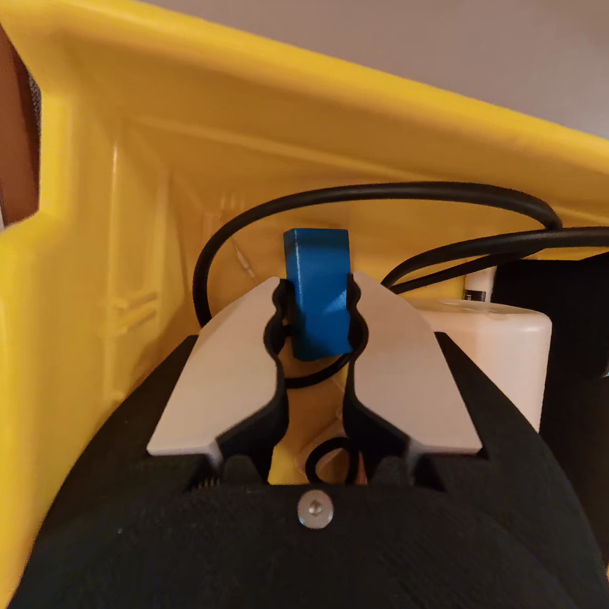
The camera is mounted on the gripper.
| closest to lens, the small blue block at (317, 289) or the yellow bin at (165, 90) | the yellow bin |
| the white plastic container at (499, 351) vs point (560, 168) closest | point (560, 168) |
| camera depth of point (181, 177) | 10 centimetres |
